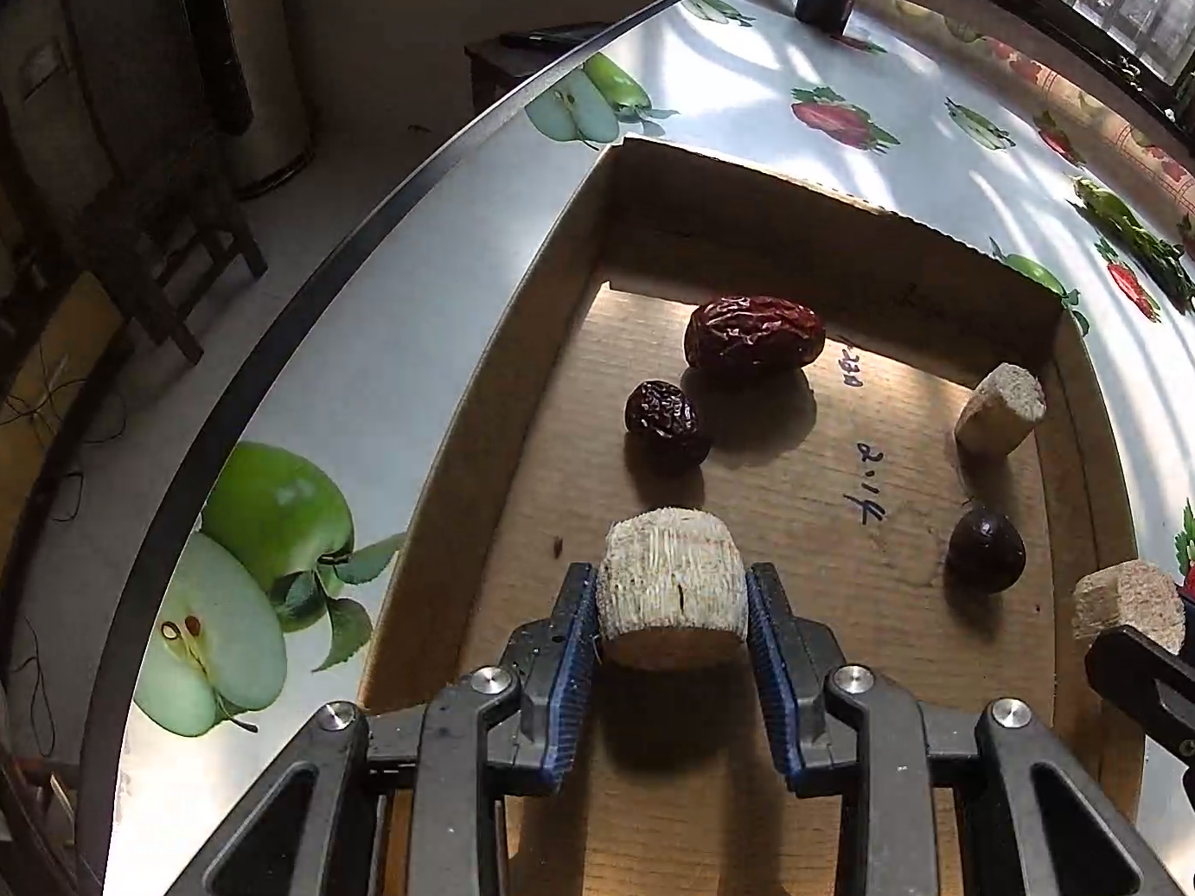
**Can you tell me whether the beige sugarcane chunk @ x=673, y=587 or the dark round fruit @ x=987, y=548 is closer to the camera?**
beige sugarcane chunk

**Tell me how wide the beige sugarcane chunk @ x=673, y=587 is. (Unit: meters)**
0.031

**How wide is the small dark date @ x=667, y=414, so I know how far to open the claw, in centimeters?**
1.8

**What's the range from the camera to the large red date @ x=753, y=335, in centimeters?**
14.8

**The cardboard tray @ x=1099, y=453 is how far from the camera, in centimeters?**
15.1

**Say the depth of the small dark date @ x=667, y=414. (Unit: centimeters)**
14.2

